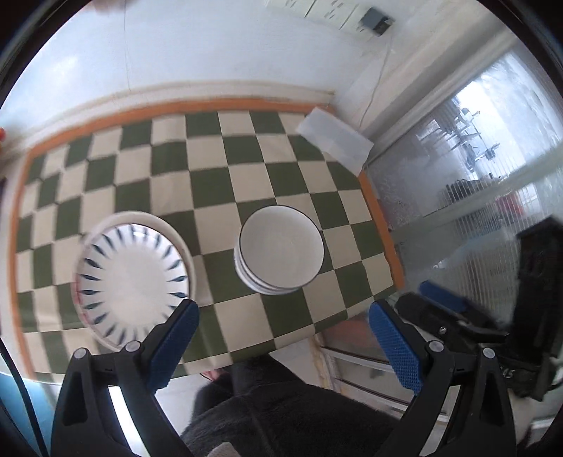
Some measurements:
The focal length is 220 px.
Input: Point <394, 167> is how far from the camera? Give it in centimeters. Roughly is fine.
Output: 51cm.
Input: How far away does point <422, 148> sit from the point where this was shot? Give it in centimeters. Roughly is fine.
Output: The depth is 42cm.
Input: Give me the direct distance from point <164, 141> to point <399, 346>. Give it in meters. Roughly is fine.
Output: It comes to 0.45m.
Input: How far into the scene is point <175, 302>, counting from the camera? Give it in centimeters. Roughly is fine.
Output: About 25cm.
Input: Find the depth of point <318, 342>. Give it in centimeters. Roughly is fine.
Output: Point <318, 342> sits about 100cm away.
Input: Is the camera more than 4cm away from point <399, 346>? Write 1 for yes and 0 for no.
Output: 1
